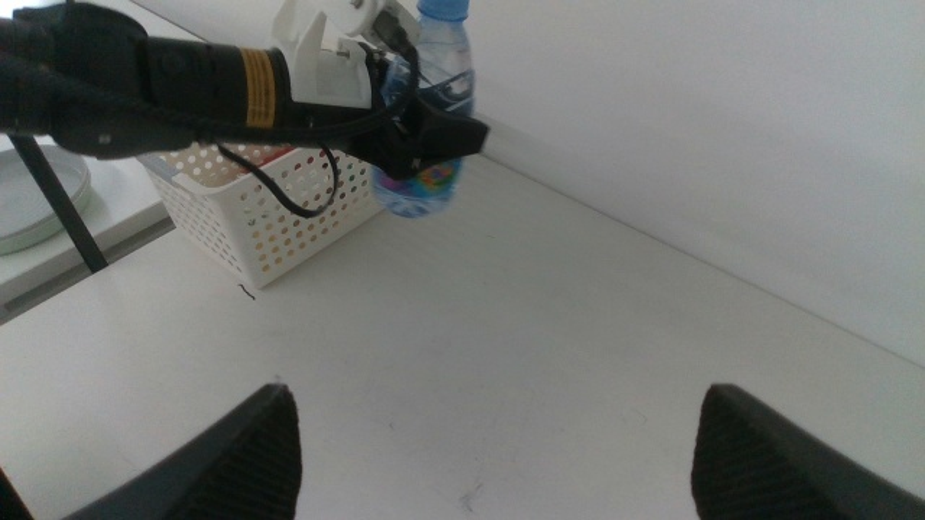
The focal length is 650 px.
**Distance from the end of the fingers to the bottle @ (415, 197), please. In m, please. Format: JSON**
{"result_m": 0.318}

